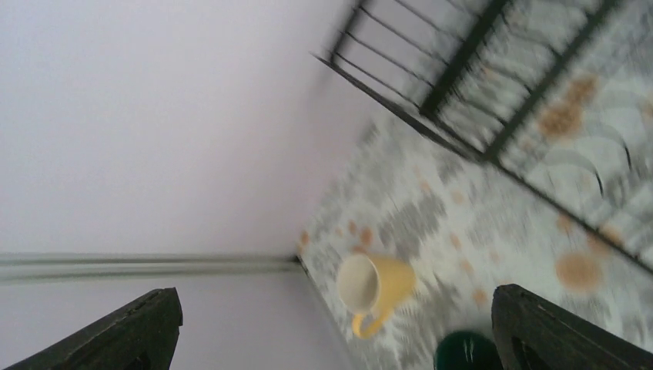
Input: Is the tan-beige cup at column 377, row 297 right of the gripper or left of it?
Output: Right.
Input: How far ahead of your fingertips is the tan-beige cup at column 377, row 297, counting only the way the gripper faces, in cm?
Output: 25.5 cm.
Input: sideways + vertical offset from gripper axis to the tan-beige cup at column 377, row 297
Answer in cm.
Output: Right 5.9 cm / down 24.0 cm.
